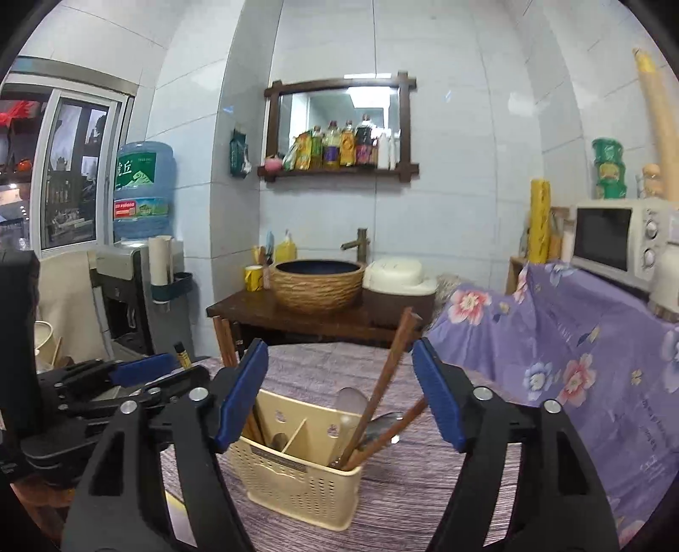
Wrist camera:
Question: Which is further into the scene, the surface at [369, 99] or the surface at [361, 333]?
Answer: the surface at [369, 99]

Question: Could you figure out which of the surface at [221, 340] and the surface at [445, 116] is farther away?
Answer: the surface at [445, 116]

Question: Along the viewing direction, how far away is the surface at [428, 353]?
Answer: 0.105 metres

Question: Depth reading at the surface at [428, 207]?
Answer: 1.137 metres

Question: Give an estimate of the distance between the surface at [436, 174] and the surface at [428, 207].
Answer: 0.164 metres

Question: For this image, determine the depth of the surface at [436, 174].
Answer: 1.098 metres

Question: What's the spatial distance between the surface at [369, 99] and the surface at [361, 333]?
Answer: 1.088 metres

